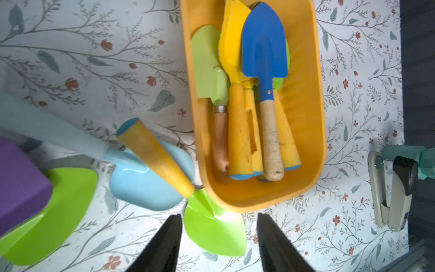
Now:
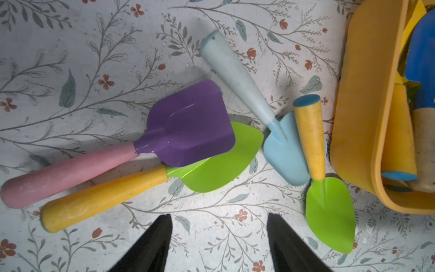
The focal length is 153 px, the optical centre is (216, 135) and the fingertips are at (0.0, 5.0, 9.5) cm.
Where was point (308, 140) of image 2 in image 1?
[152, 164]
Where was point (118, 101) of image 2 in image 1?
out of view
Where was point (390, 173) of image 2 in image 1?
[234, 176]
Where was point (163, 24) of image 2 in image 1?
out of view
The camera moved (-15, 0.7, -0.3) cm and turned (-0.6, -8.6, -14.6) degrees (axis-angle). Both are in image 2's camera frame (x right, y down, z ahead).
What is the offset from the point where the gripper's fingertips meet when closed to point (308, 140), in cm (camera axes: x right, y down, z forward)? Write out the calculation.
Match in image 1: (152, 164)
Lens distortion: small
Corrected for the turn = (152, 164) rotated by (0.6, 8.6, 14.6) degrees = (173, 148)
Parallax in x = 173 - 308 = -135 px
Pixels from centre = 173 - 216 = -43 px
Depth = (focal length × move right - pixels from centre × move ahead) / parallax = (153 × (-15) - (-43) × (-0.3)) / (-135) = (-2295 - 12.9) / (-135) = -2307.9 / (-135) = 17.1 cm
Right of the camera = (x - centre x) × depth / focal length = (308 - 216) × 17.1 / 153 = 10.3 cm
Down from the camera = (y - centre y) × depth / focal length = (140 - 135) × 17.1 / 153 = 0.6 cm
Offset = (right, down, depth) - fingertips = (10.3, 0.6, 17.1) - (0.0, 5.0, 9.5) = (10.3, -4.4, 7.6) cm
Between the fingers? no
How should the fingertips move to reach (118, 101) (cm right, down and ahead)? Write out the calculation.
Match in image 1: out of view, so can't triangulate
Estimated depth ≈ 15.9 cm
Right of the camera ≈ -10.2 cm
Down from the camera ≈ -3.3 cm
Offset = (right, down, depth) - fingertips = (-10.2, -3.3, 15.9) - (0.0, 5.0, 9.5) = (-10.2, -8.3, 6.4) cm
Between the fingers? no
